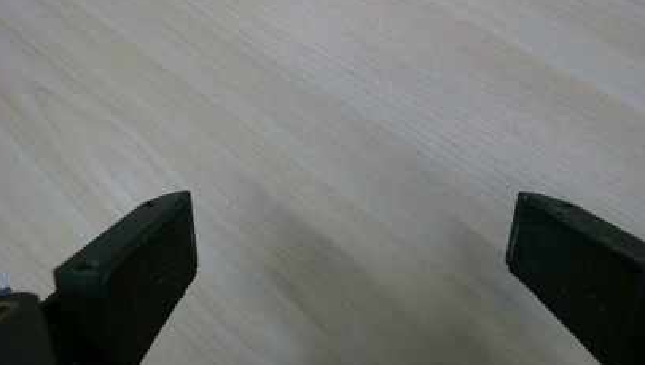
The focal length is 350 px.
The 3D distance between the spot at pixel <132, 263> and the spot at pixel <426, 110> comes to 106 mm.
Looking at the spot at pixel <132, 263> and the spot at pixel <473, 281>, the camera sits closer to the spot at pixel <132, 263>.
The camera sees the spot at pixel <426, 110> at a depth of 127 mm.
Looking through the camera, the spot at pixel <621, 252> is about 60 mm away.
Seen from the camera, the spot at pixel <426, 354> lies at a depth of 111 mm.
The distance from the camera to the spot at pixel <582, 120> is 118 mm.
The straight-line distance between the spot at pixel <582, 120> and the spot at pixel <10, 142> is 234 mm.
The distance from the spot at pixel <621, 252> to the spot at pixel <426, 354> is 69 mm.
